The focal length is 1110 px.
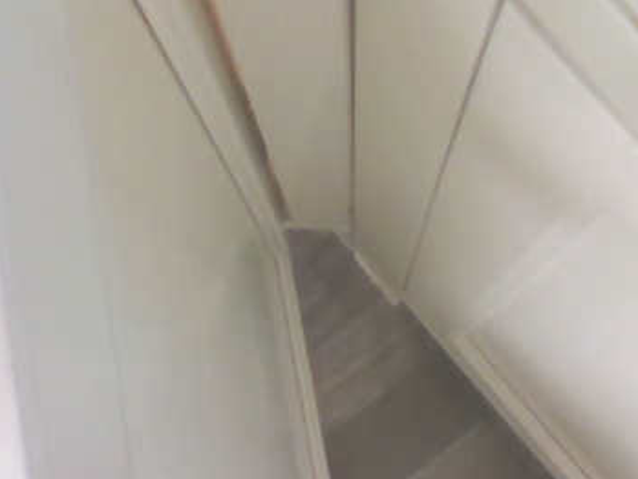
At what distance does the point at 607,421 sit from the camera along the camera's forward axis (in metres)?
0.558

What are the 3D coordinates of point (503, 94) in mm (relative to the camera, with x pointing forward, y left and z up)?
(323, -53, 42)

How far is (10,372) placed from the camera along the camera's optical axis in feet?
0.368

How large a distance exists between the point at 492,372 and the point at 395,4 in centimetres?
45.3

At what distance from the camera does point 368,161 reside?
0.572 metres

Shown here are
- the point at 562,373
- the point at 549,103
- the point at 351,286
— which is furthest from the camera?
the point at 351,286

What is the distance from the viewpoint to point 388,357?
90.1 cm

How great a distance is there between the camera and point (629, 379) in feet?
1.463

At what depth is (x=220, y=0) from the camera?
0.403 meters

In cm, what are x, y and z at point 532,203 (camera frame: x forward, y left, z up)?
(37.7, -7.1, 1.2)

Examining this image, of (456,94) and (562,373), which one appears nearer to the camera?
(456,94)

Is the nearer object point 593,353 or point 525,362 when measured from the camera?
point 593,353

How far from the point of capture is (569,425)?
0.668 metres

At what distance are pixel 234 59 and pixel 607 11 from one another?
253mm

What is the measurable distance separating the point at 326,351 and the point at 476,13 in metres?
0.623

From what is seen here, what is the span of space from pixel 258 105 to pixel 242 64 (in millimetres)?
56

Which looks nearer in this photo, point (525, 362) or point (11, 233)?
point (11, 233)

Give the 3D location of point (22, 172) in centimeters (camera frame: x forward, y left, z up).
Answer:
(12.4, 3.3, 0.8)

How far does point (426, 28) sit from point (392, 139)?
0.492 feet

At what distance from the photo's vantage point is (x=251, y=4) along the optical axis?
1.319ft

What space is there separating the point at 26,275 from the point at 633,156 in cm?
19.1

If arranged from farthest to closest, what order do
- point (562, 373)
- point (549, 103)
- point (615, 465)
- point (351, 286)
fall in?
point (351, 286)
point (615, 465)
point (562, 373)
point (549, 103)

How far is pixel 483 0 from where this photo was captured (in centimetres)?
28.7
